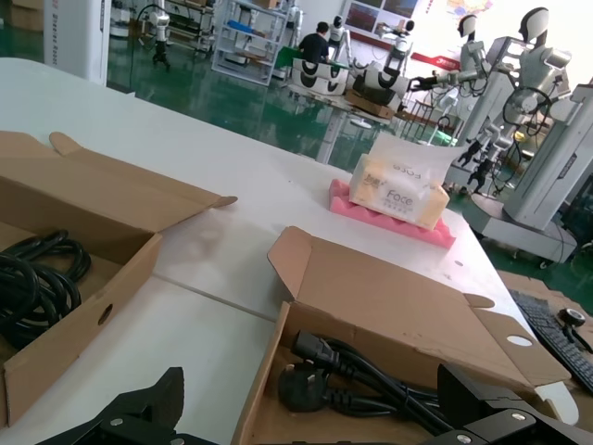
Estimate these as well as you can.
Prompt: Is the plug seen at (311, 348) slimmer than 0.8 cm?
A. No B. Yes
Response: A

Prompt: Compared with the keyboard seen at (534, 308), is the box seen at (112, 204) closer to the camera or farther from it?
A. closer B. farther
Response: A

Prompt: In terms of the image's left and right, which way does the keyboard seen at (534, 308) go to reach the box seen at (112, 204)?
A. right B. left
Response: B

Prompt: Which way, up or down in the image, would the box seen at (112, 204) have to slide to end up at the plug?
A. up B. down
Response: B

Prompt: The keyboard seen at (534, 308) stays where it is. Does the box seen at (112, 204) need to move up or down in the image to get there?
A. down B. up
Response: A

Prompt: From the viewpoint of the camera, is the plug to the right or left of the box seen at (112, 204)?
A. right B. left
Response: A

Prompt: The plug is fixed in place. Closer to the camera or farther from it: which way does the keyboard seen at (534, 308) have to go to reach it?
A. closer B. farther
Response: A

